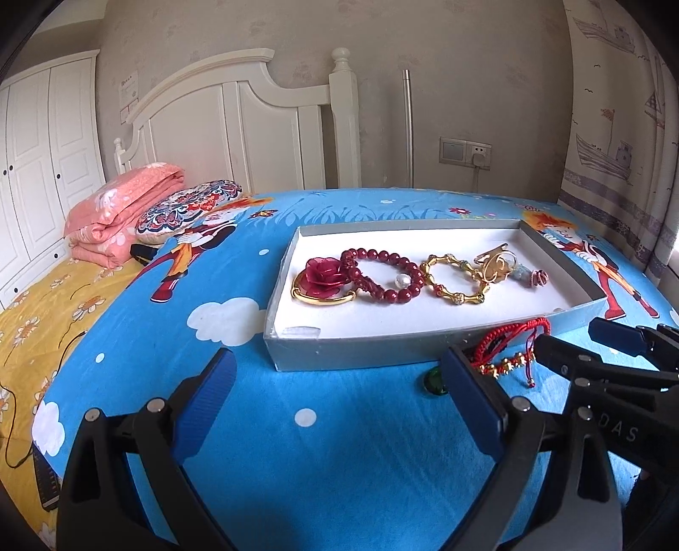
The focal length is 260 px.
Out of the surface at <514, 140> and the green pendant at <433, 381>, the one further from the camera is the surface at <514, 140>.
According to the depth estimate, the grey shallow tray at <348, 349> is 150 millimeters from the camera.
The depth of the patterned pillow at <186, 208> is 612 millimeters.
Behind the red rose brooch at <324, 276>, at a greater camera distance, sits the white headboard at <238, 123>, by 604 millimeters.
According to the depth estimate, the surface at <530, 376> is 132 millimeters from the camera.
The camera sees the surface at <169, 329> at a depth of 203 millimeters.
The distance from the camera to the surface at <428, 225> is 289 millimeters.
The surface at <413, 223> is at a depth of 288 millimeters.
